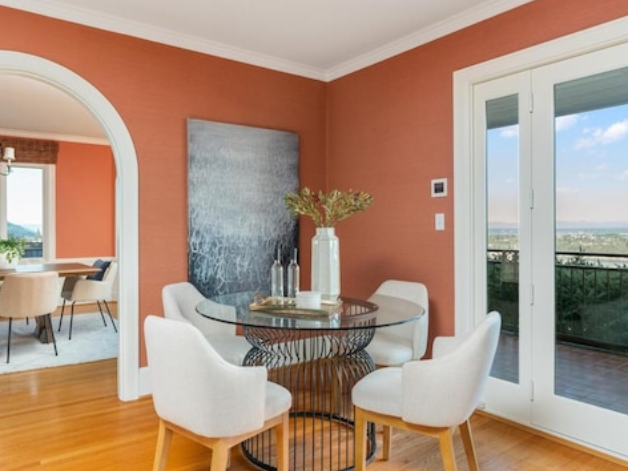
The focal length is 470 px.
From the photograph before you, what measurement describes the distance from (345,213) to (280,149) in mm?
1577

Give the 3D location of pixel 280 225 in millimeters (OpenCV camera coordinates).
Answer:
(-301, -87, 4122)

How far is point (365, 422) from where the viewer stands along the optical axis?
7.15ft

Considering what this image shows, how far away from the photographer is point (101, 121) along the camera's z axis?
10.5ft

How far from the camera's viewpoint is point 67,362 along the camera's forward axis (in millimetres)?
4173

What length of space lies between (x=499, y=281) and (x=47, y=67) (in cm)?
324

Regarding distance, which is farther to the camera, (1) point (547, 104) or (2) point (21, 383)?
(2) point (21, 383)

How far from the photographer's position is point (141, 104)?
3.38 metres

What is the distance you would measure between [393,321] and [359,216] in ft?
6.31

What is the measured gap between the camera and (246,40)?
3.65 metres

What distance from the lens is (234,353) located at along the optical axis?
2.84m

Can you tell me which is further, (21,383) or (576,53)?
(21,383)

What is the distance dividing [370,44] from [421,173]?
1.11m

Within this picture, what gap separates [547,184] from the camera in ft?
9.45

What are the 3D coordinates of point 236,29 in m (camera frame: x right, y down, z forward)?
(-0.57, -1.50, 3.45)

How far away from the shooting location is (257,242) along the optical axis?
397cm

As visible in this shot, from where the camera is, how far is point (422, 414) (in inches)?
78.0

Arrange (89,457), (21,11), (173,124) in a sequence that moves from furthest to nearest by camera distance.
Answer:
(173,124), (21,11), (89,457)

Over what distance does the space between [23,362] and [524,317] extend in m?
4.12

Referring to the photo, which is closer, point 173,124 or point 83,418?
point 83,418

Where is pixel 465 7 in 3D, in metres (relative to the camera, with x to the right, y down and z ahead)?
(0.97, -1.48, 3.16)

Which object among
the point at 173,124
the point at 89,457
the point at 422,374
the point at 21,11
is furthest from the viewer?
the point at 173,124

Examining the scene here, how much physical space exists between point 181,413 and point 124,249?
1.75 m
